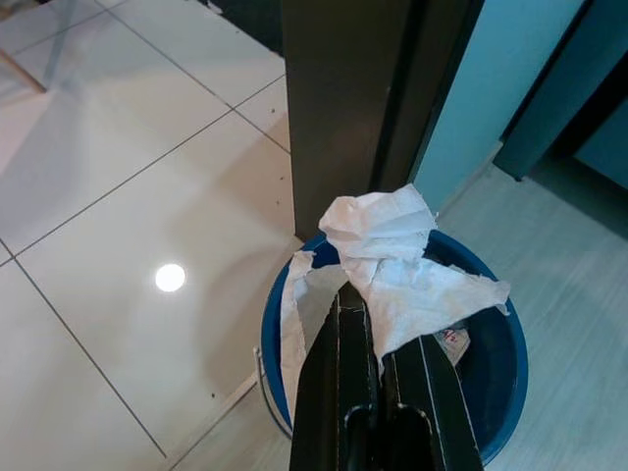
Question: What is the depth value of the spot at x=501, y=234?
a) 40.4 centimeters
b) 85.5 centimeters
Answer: b

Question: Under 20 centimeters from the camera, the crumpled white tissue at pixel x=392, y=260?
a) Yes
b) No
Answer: a

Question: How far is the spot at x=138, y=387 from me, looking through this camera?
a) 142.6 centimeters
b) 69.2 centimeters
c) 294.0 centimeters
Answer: b

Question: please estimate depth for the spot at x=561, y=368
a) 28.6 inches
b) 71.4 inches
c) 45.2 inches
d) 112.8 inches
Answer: a

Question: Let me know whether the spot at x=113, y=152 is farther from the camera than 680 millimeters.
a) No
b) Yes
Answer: b

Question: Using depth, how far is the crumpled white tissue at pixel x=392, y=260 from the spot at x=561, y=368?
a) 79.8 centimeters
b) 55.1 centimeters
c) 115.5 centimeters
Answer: a

